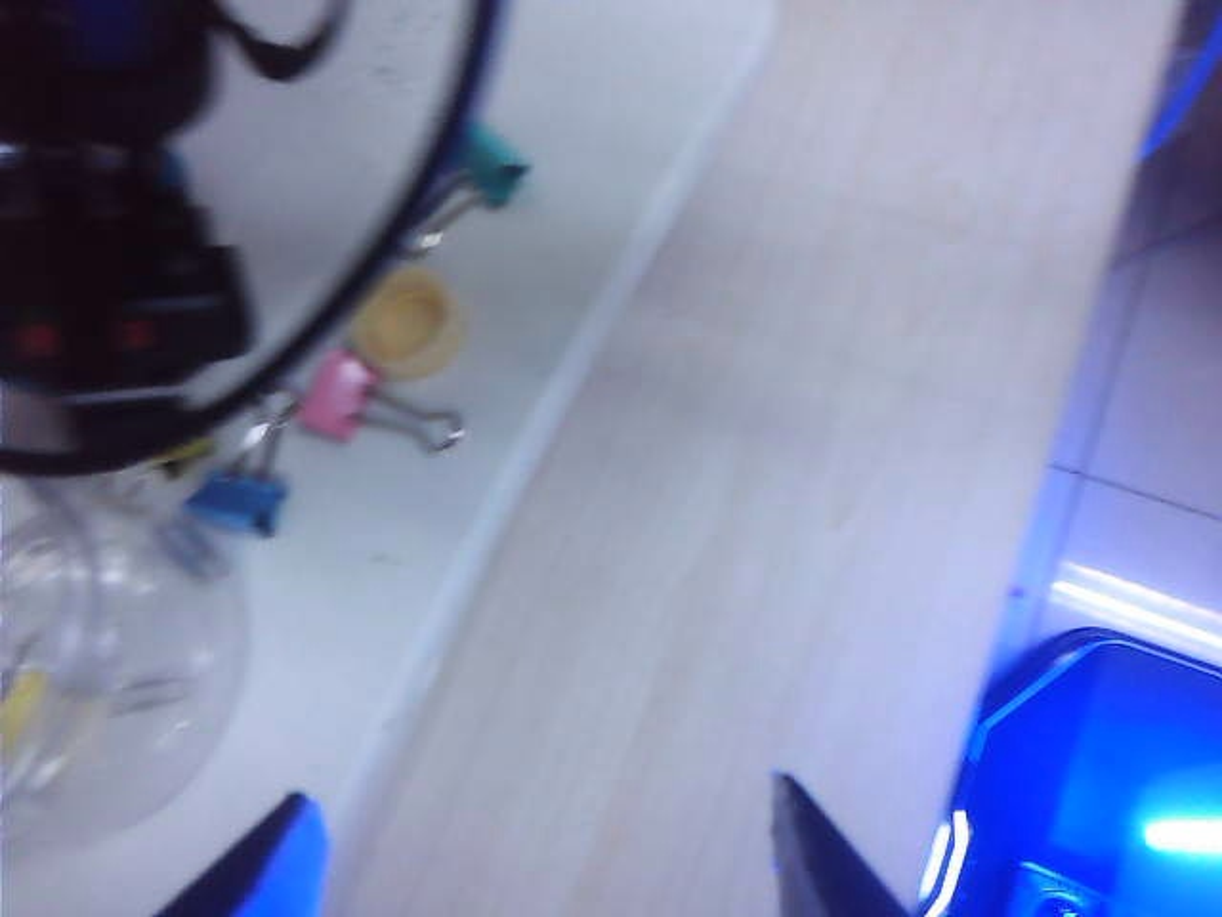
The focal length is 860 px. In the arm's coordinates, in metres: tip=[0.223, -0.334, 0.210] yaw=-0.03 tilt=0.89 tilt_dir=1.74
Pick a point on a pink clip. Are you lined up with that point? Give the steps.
Pink clip: pixel (340, 390)
Going straight down, the gripper lands at: (736, 799)
Gap right in the picture: about -0.113 m
Gap up in the picture: about 0.116 m
Picture right, in the arm's axes = (cos(yaw), sin(yaw)) = (cos(-0.03), sin(-0.03)) = (1.000, -0.030)
Picture up, in the arm's axes = (-sin(yaw), cos(yaw)) = (0.030, 1.000)
Move = gap right * picture right + gap up * picture up = -0.113 * (1.000, -0.030) + 0.116 * (0.030, 1.000) = (-0.110, 0.119) m
Target = tip + move = (0.223, -0.334) + (-0.110, 0.119) = (0.113, -0.215) m
Length of the move = sqrt((-0.110)^2 + 0.119^2) = 0.162 m
Lined up (within 0.02 m)? 0.162 >= 0.02, so no
